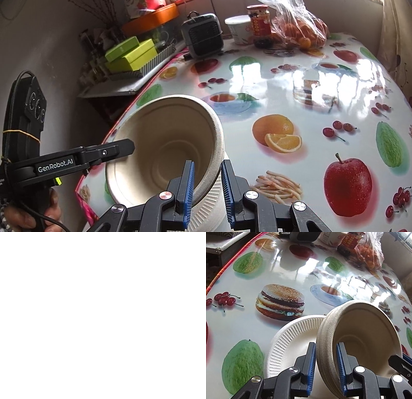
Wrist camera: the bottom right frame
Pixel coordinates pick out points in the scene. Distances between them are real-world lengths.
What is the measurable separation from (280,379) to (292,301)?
0.617 feet

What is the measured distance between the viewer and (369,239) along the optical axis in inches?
16.62

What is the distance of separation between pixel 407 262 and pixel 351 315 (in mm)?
875

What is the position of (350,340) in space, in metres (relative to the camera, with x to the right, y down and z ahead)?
(0.061, 0.038, 0.173)

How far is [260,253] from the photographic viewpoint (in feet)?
0.957

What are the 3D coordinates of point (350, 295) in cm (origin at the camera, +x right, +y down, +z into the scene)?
(11.2, -5.3, 31.7)

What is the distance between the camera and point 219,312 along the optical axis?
179 mm

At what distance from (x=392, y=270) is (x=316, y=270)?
1.904 feet

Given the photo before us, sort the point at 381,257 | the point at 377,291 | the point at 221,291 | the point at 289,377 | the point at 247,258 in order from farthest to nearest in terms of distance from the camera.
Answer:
the point at 381,257 → the point at 377,291 → the point at 247,258 → the point at 221,291 → the point at 289,377

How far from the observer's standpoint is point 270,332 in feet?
0.649

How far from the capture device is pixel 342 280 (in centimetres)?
34.5

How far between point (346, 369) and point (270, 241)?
0.415 meters

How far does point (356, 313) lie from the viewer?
16.0 cm

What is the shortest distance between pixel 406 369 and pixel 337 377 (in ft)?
0.324

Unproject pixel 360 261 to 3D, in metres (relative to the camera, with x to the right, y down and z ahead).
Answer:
(0.216, -0.237, 0.470)

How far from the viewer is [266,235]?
1.158 feet

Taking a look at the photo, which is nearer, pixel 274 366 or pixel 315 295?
pixel 274 366

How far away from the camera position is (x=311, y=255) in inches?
14.35

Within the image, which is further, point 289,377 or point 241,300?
point 241,300

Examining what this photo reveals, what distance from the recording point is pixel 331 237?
429 millimetres

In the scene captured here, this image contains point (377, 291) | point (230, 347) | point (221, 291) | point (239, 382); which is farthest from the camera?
point (377, 291)

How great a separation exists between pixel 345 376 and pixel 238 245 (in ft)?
1.732

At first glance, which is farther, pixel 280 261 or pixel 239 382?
pixel 280 261
